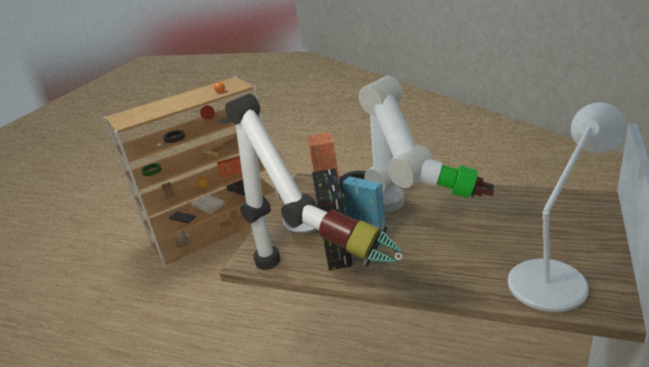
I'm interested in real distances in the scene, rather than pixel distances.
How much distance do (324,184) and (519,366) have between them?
127.0 cm

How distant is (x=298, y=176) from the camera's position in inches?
71.34

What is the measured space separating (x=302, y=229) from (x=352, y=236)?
0.525 m

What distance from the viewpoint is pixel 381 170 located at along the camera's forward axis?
1498 millimetres

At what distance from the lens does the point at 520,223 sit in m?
1.417

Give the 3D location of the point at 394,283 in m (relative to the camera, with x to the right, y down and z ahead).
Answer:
(0.170, 0.243, 1.279)

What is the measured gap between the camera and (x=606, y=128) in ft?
3.897

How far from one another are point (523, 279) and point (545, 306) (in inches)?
3.53

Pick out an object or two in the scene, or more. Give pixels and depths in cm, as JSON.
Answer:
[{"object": "box", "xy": [364, 201], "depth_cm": 135.5}]

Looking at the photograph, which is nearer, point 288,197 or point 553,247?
point 288,197

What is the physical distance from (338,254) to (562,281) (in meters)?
0.525

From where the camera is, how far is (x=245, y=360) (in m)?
2.257

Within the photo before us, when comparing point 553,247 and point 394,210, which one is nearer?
point 553,247

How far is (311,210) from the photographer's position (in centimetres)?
107.6

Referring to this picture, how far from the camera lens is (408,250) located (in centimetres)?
138.2

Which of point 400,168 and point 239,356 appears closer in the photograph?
point 400,168

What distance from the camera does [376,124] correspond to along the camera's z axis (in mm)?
1429

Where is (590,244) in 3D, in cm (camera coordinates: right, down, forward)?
(66.3, 15.3, 130.4)
